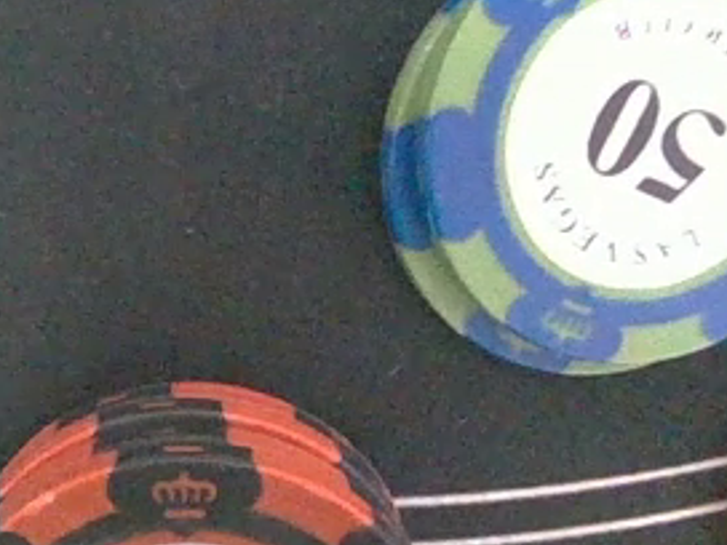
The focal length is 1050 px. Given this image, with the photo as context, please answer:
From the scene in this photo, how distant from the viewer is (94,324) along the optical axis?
91 millimetres

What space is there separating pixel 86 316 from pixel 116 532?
2.2 centimetres

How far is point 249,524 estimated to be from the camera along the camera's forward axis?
7.7 cm

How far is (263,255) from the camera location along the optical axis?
93 millimetres

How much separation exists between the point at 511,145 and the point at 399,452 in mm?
31

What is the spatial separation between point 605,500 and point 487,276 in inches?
1.22

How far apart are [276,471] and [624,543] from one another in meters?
0.049

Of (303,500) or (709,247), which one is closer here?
(303,500)

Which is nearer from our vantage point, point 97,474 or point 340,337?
point 97,474

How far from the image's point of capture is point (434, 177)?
89mm

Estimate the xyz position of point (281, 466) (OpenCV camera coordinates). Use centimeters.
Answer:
(-0.6, 1.4, 7.8)

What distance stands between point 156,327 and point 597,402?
0.043m

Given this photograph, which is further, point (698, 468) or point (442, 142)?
point (698, 468)

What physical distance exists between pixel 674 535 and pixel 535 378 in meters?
0.024

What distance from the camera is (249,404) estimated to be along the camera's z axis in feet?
0.282

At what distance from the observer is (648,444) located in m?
0.109

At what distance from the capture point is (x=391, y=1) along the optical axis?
0.091 m

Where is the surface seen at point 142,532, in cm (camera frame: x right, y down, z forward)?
(-1.6, 1.9, 7.6)

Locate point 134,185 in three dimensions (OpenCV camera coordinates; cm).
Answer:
(-2.0, -0.7, 8.9)

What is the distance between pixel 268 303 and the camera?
95 millimetres

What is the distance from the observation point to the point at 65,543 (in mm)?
75
